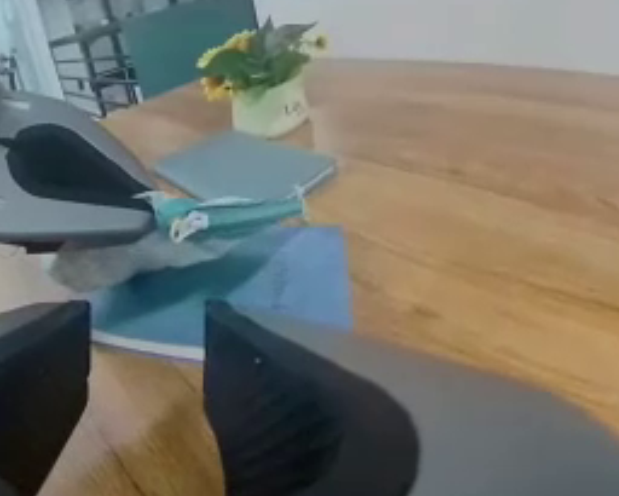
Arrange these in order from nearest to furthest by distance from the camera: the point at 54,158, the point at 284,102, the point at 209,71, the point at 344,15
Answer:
the point at 54,158 → the point at 209,71 → the point at 284,102 → the point at 344,15

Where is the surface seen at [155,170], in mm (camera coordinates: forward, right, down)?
(484, -213, -104)

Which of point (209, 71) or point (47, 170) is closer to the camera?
point (47, 170)

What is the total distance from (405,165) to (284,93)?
8.31 inches

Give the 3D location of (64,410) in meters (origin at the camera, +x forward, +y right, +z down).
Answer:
(0.086, -0.060, 0.049)

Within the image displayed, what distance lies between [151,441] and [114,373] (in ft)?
0.20

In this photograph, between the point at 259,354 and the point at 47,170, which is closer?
the point at 259,354

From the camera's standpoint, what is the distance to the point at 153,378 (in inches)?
9.82

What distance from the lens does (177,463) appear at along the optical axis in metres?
0.21

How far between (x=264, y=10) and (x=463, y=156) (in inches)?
31.35

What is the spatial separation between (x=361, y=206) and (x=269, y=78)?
0.813 feet

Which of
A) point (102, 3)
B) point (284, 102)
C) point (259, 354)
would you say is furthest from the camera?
point (102, 3)

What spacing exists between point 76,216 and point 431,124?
1.642 ft

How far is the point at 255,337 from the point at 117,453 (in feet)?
0.61

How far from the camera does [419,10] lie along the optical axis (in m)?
0.72

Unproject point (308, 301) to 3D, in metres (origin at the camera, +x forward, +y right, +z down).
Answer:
(0.292, 0.000, 0.039)

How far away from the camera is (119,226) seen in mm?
170

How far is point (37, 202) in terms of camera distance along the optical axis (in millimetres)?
141

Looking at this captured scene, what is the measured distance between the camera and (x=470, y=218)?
37.0 centimetres

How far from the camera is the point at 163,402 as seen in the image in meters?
0.24

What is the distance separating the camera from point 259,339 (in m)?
0.09

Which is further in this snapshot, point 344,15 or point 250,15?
point 250,15

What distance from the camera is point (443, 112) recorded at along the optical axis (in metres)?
0.56
